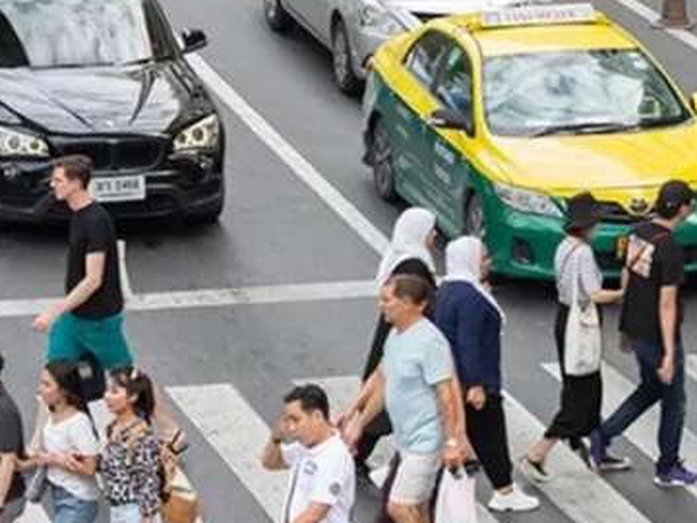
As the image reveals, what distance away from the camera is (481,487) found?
63.3ft

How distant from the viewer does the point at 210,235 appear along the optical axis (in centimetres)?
2418

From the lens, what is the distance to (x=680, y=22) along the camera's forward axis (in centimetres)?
3055

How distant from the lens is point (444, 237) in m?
23.9

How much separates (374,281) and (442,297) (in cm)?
501

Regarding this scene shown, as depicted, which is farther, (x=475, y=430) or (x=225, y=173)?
(x=225, y=173)

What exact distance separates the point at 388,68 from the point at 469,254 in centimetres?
743

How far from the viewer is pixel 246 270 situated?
2335 centimetres

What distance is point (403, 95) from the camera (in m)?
24.6

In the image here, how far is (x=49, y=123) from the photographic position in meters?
23.7

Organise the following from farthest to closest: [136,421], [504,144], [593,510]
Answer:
[504,144] > [593,510] > [136,421]

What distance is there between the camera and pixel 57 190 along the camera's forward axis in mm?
18575

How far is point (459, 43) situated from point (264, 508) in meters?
6.25

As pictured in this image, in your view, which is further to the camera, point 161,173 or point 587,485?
point 161,173

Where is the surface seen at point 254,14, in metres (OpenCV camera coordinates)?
(-0.87, -2.28, 30.80)

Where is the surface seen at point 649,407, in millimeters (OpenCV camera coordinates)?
(1777, 863, 19684)

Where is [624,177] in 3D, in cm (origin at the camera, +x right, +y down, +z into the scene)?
(188, -57, 2270)

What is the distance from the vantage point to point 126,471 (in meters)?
16.0

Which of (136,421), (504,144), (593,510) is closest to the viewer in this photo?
(136,421)

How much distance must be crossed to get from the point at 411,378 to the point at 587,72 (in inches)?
295

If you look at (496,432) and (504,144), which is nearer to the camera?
(496,432)

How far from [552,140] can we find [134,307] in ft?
10.4

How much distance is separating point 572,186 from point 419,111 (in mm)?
1976
